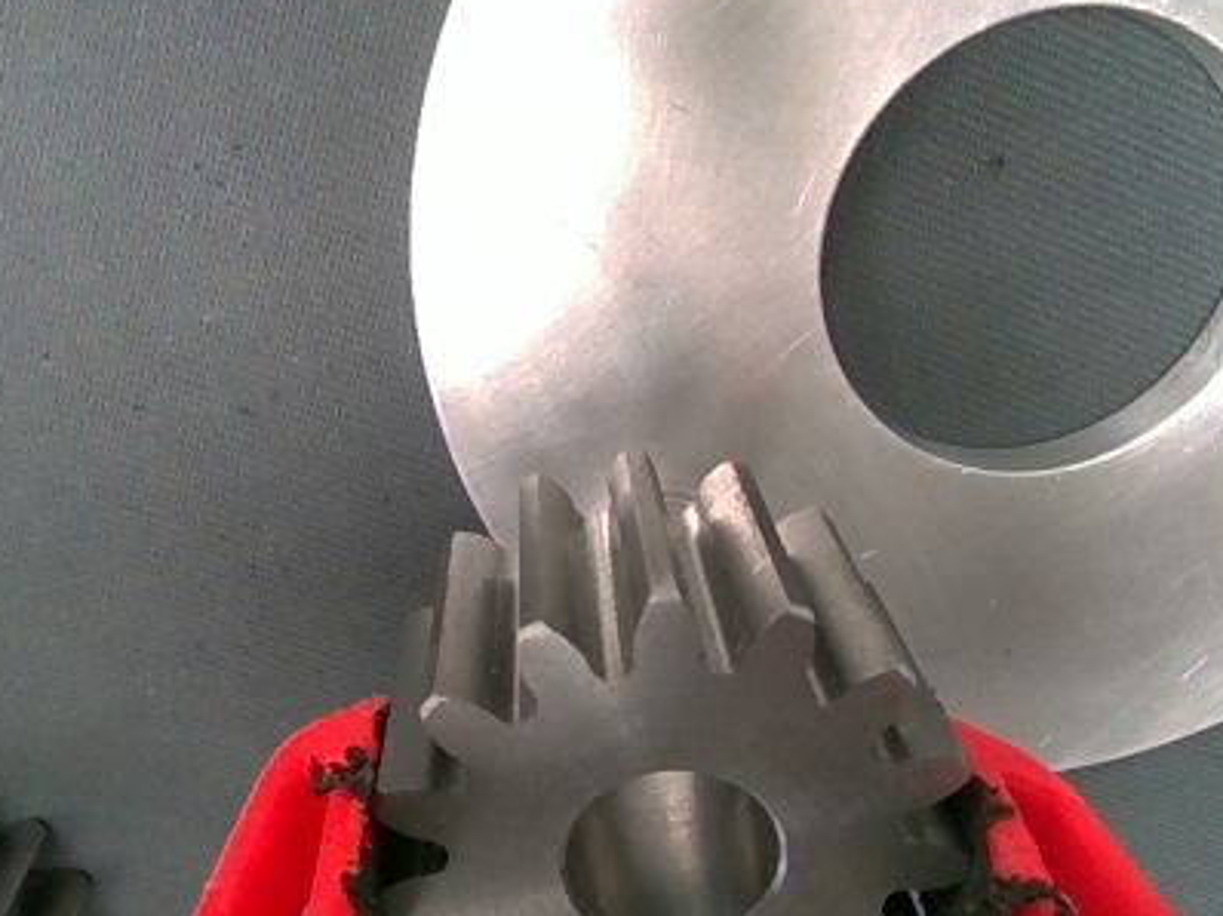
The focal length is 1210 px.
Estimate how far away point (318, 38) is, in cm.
12.6
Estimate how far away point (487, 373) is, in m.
0.133
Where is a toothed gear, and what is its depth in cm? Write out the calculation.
Location: (674, 751)
Edge pixels: (385, 763), (963, 763)
Size in the image = 963 - 385 = 578 px
Actual size ≈ 3.9 cm
Depth = focal length * actual size / size in the image = 1210 * 3.9 / 578 = 8.2 cm
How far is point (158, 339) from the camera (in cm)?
13.7
